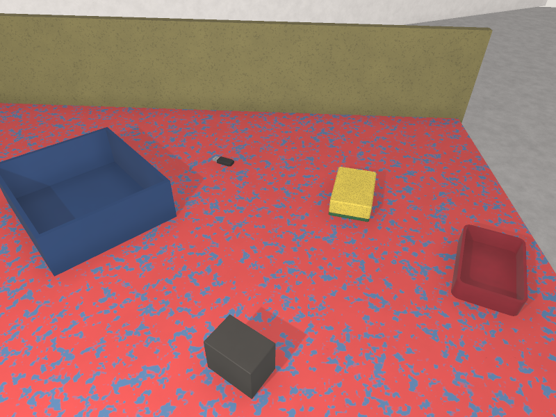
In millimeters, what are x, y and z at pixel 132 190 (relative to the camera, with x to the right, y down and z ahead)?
(-275, -35, 781)

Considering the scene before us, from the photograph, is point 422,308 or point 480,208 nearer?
point 422,308

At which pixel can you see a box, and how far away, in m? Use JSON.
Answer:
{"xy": [240, 355], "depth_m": 0.462}

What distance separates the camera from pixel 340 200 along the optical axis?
2.350 feet

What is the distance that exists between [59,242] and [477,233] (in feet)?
2.12

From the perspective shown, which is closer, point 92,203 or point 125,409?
point 125,409

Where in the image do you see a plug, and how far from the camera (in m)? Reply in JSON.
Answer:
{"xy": [224, 160], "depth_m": 0.852}

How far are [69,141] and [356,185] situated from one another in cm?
53.8

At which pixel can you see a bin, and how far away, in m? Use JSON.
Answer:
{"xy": [82, 190], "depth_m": 0.778}

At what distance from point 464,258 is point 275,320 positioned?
0.32 meters

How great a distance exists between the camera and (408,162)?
876 mm

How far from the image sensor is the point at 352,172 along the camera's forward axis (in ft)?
2.57

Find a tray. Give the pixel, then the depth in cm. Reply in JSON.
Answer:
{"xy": [491, 270], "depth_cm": 63.9}

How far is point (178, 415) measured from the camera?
0.47 m

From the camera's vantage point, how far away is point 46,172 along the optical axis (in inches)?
30.33

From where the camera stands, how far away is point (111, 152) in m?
0.84

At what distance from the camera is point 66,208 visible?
2.417 ft

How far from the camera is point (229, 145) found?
3.004 feet

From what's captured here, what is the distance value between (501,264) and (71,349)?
633 mm

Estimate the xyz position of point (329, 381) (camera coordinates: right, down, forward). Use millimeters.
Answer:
(62, 210, 500)

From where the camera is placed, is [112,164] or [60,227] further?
[112,164]
